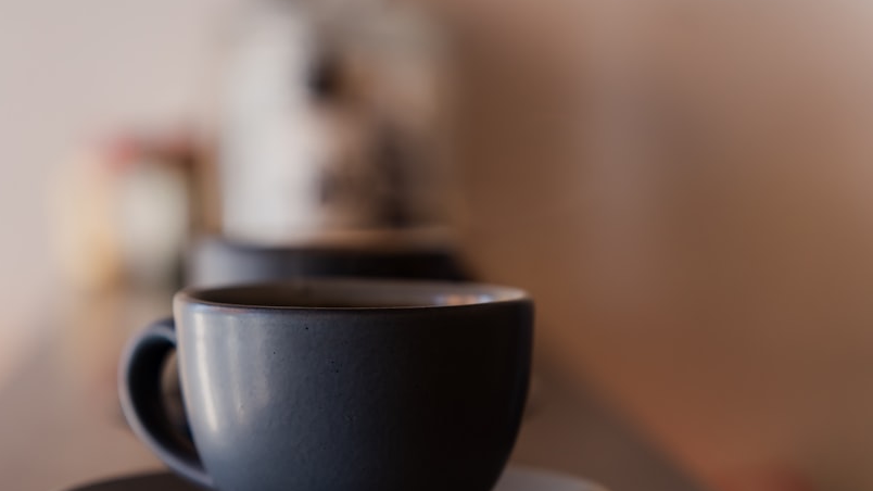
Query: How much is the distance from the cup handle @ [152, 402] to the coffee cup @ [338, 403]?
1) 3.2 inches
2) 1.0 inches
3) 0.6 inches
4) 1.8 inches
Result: 1
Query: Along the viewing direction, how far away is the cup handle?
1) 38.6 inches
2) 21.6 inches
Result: 2
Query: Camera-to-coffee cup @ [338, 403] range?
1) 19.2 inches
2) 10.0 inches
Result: 1
